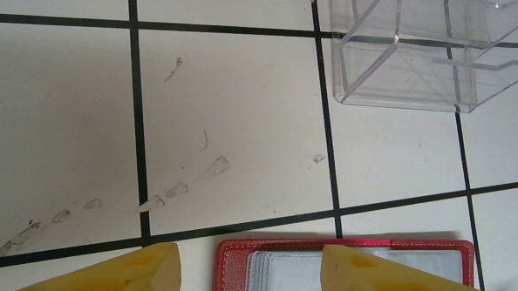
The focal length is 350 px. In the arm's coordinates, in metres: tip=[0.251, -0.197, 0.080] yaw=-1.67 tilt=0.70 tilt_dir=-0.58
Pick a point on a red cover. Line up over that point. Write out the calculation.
Red cover: at (228, 290)
Where the gripper would land: (194, 229)
Error right in the image ≈ 0.017 m
Error up in the image ≈ -0.028 m
Image right, in the arm's axes = (cos(yaw), sin(yaw)) = (cos(-1.67), sin(-1.67)) = (-0.099, -0.995)
Image up, in the arm's axes = (-sin(yaw), cos(yaw)) = (0.995, -0.099)
Move = error right × image right + error up × image up = 0.017 × (-0.099, -0.995) + (-0.028) × (0.995, -0.099) = (-0.030, -0.014) m
Goal = tip + move = (0.251, -0.197) + (-0.030, -0.014) = (0.221, -0.211) m
Distance to move = √((-0.030)² + (-0.014)²) = 0.033 m
Lined up to begin with (within 0.02 m)? 0.033 ≥ 0.02, so no
